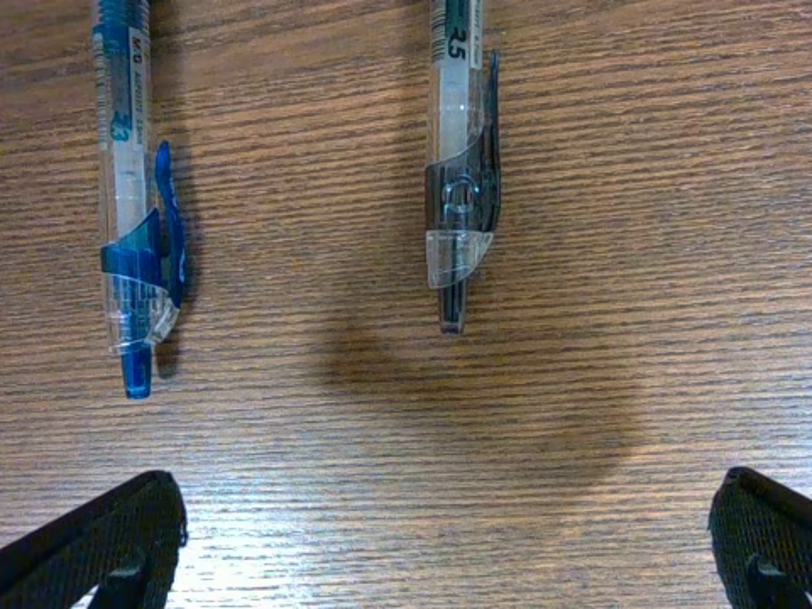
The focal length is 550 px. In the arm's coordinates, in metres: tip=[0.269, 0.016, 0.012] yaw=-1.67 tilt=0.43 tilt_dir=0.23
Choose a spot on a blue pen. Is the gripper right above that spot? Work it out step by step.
Blue pen: at (141, 268)
Going straight down, the gripper lands at: (469, 458)
Error right in the picture ≈ -0.068 m
Error up in the picture ≈ 0.039 m
Picture right, in the arm's axes = (cos(yaw), sin(yaw)) = (cos(-1.67), sin(-1.67)) = (-0.099, -0.995)
Picture up, in the arm's axes = (-sin(yaw), cos(yaw)) = (0.995, -0.099)
Move = error right · picture right + error up · picture up = -0.068 · (-0.099, -0.995) + 0.039 · (0.995, -0.099) = (0.046, 0.064) m
New position = tip + move = (0.269, 0.016) + (0.046, 0.064) = (0.315, 0.080) m
Distance to move = √(0.046² + 0.064²) = 0.079 m
Lined up (within 0.02 m)? 0.079 ≥ 0.02, so no
